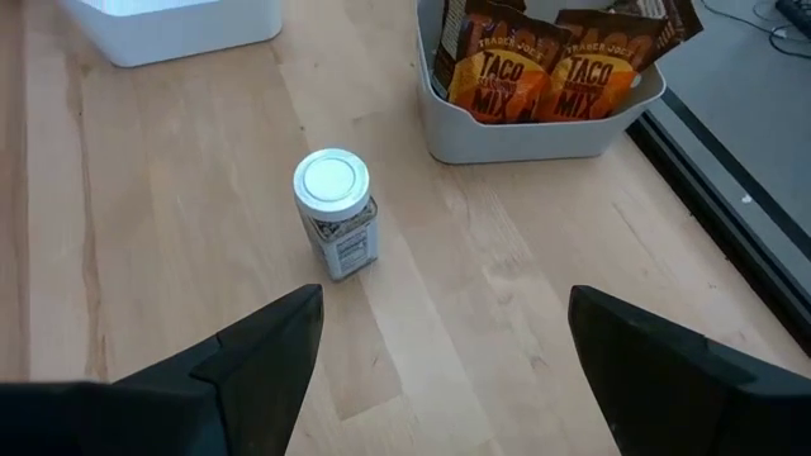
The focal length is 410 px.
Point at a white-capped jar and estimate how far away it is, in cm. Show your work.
Pixel: (336, 203)
Edges: (302, 222), (375, 203)
Size in the image = sqrt((375 - 302)**2 + (222 - 203)**2) = 75 px
True size ~ 4.6 cm
Distance from the camera = focal length * true size / size in the image = 410 * 4.6 / 75 = 25.1 cm
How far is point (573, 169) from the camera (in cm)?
38.4
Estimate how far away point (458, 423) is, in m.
0.280
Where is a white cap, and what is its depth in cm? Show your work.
Pixel: (331, 177)
Edges: (294, 184), (369, 184)
Size in the image = 369 - 294 = 75 px
True size ~ 4.3 cm
Distance from the camera = focal length * true size / size in the image = 410 * 4.3 / 75 = 23.5 cm
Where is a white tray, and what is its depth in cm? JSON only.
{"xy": [465, 141], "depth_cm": 34.1}
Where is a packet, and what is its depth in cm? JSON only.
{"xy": [497, 61], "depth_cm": 32.2}
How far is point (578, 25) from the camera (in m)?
0.305
